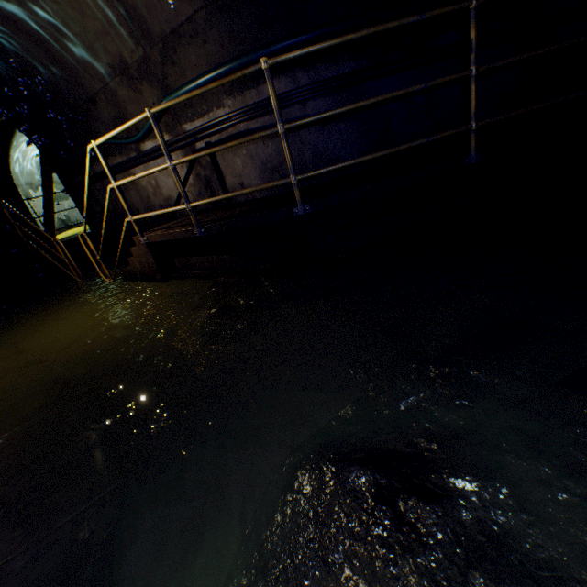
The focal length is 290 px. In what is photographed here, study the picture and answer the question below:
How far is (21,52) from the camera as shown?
489 centimetres

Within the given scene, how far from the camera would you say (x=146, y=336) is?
3562 mm

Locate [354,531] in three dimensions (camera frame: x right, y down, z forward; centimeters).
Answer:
(22, 85, 105)

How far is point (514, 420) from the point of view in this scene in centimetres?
140

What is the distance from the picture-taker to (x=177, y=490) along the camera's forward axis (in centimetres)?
166

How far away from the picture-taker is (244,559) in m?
1.22

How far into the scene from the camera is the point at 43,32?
175 inches

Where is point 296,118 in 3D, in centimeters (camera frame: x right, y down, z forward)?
(4, -232, 390)

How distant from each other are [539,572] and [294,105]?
4481 millimetres

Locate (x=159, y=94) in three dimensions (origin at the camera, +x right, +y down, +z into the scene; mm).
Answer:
(-2055, -3037, 4488)

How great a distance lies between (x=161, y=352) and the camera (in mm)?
3102

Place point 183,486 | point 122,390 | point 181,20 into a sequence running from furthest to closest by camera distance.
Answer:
point 181,20 → point 122,390 → point 183,486

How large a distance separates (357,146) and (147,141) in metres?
3.69

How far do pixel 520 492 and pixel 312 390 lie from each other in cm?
119

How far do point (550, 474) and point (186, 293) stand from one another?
161 inches

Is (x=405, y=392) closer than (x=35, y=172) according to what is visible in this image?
Yes

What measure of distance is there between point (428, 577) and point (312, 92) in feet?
14.5

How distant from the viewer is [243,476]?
1626mm

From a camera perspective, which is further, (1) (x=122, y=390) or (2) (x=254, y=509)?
(1) (x=122, y=390)

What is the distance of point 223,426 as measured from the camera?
78.2 inches

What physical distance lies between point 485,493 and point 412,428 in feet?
1.24

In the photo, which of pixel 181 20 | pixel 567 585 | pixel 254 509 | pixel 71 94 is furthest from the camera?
pixel 71 94
